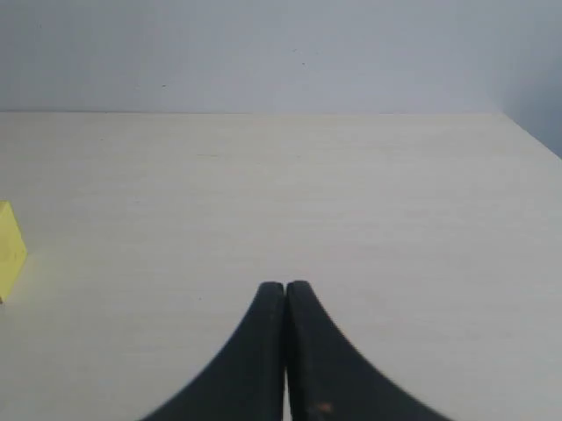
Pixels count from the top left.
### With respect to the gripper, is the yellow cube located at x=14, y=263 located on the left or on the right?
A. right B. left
B

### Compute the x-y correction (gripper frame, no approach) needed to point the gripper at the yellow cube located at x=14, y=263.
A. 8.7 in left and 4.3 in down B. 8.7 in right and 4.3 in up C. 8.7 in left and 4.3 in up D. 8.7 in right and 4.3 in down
A

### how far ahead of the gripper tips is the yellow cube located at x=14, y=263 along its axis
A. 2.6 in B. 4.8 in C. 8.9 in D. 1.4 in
C

